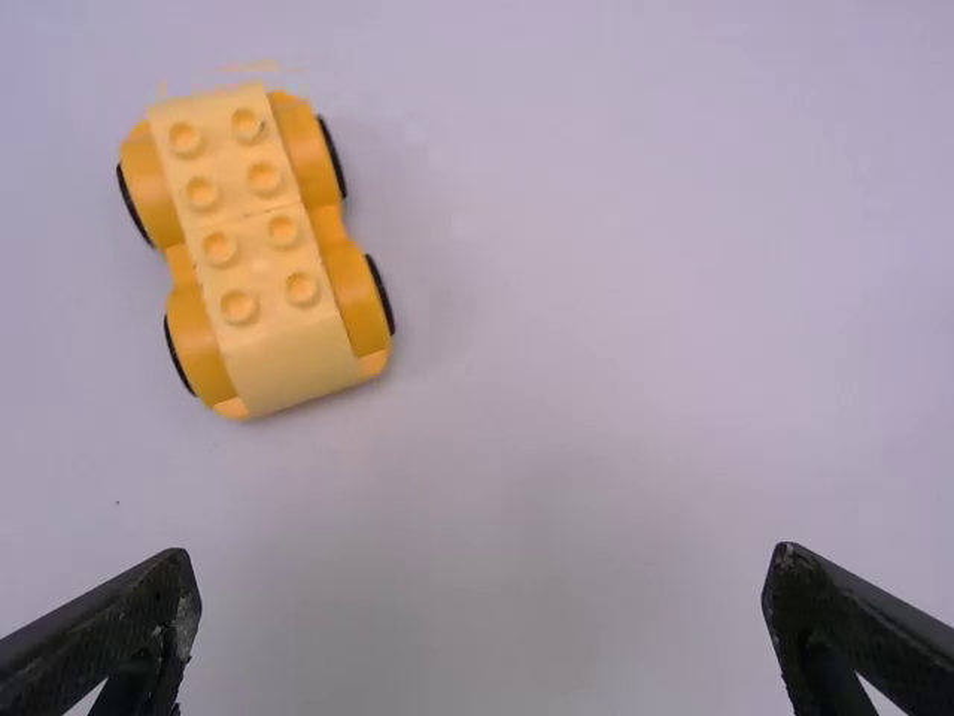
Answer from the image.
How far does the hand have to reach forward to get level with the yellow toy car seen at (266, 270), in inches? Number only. 3.0
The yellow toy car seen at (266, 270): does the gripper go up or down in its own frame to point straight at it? up
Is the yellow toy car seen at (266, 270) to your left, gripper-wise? yes
